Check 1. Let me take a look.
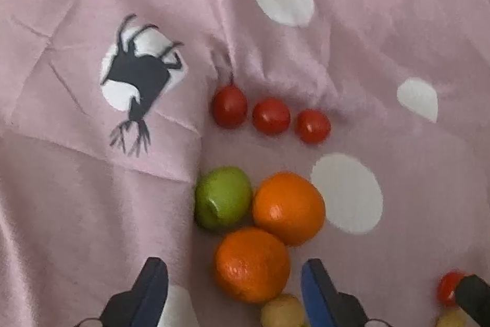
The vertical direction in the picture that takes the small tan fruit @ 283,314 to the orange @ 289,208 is up.
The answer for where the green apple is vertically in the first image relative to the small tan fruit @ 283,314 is up.
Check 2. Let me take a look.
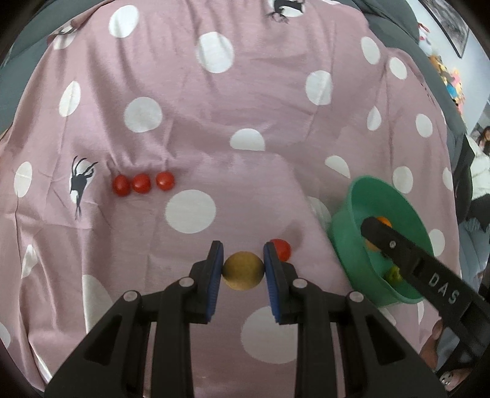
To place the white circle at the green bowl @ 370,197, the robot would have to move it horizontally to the right in the image.
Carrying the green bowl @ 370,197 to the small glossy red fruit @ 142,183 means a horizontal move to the left in the frame.
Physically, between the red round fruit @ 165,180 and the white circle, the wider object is the white circle.
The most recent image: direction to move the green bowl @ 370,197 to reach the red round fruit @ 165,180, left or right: left
